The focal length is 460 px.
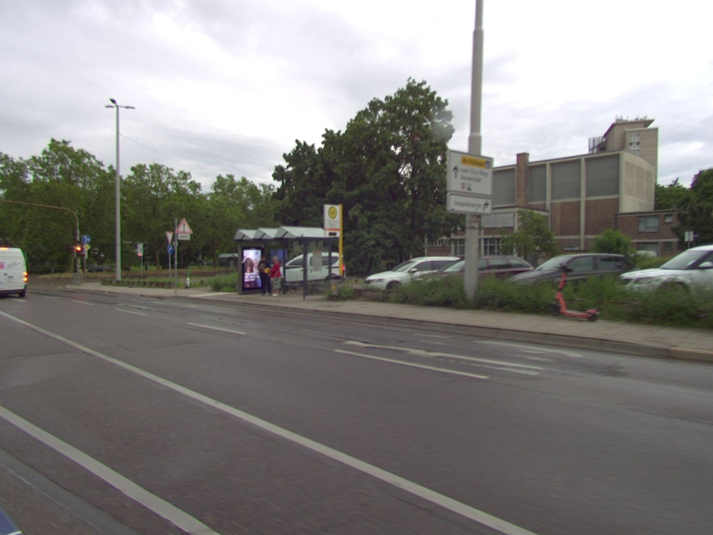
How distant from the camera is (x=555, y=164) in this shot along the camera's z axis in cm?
7129

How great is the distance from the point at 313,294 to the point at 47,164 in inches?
1920

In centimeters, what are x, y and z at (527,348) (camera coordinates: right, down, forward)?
(330, 152, 907)

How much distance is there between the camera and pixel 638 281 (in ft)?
35.9

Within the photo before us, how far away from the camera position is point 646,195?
74131 millimetres

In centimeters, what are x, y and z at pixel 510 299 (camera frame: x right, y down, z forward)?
(406, 82, 1239)

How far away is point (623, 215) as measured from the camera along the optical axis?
6124cm

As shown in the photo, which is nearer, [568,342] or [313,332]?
[568,342]

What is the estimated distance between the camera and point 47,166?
50.4 metres

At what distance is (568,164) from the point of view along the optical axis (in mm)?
69972

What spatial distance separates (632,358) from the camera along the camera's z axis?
788cm

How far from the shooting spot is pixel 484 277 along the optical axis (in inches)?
539

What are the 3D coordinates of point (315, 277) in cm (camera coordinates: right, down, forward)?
(-205, 50, 2313)

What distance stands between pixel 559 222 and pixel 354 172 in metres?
39.7

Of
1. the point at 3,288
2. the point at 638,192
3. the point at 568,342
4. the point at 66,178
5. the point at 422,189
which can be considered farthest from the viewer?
the point at 638,192

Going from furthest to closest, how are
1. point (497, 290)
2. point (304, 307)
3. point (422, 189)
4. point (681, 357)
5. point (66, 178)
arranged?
point (66, 178) > point (422, 189) > point (304, 307) > point (497, 290) > point (681, 357)

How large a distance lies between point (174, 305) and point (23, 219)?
43.3m

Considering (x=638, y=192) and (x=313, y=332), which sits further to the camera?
(x=638, y=192)

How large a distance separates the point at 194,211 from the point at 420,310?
5512 centimetres

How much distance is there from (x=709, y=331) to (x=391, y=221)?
3543 cm

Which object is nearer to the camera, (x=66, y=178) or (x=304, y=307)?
(x=304, y=307)

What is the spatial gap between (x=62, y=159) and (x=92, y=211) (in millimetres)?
8168

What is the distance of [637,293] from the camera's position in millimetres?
10665
